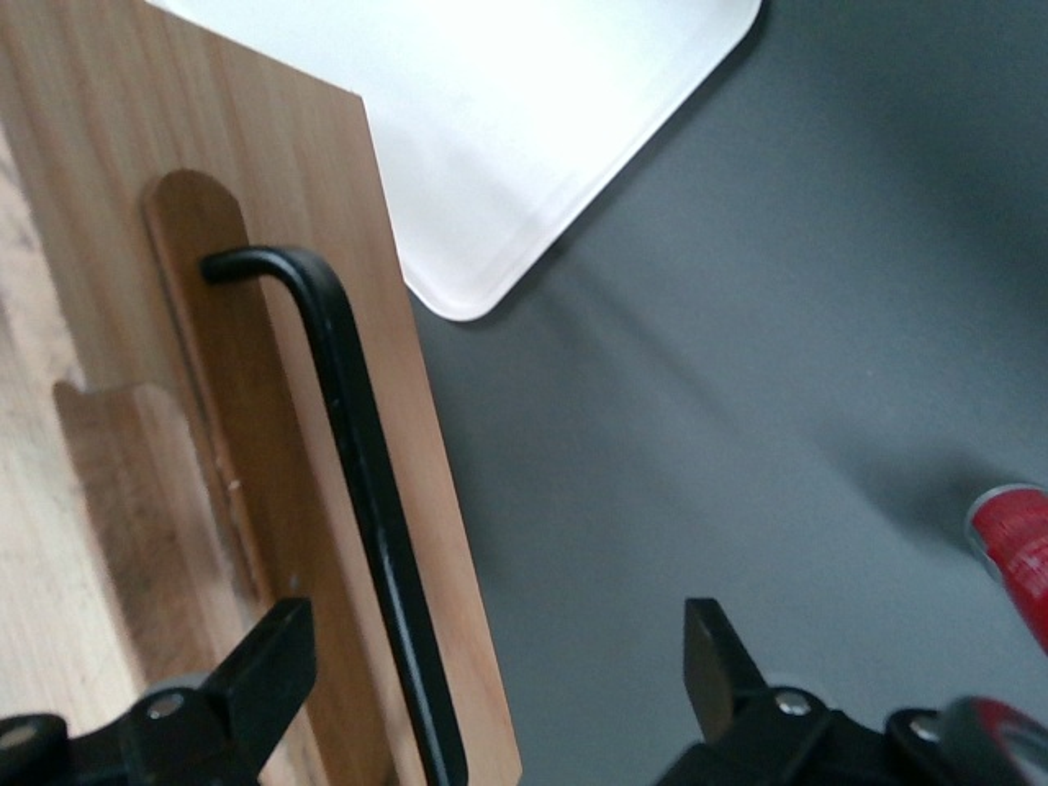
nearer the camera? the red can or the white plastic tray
red can

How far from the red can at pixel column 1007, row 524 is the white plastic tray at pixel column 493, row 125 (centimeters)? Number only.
35.5

